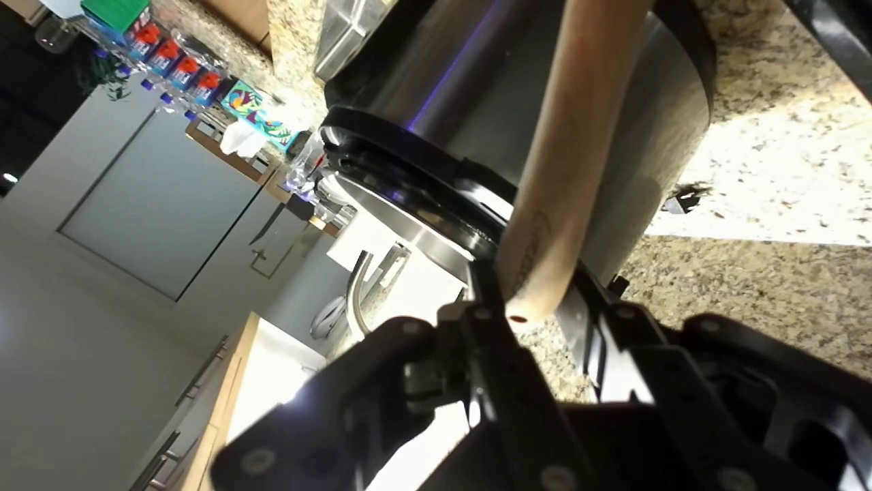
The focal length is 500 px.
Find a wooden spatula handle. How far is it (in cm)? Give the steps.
Pixel: (601, 28)
Edge pixels: (531, 146), (603, 167)
Size in the image = √((603 - 531)² + (167 - 146)²) = 75 px
Real size ≈ 2.1 cm
Distance = focal length × real size / size in the image = 500 × 2.1 / 75 = 14.0 cm
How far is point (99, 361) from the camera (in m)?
4.35
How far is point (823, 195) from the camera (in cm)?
39.2
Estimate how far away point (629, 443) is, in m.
0.09
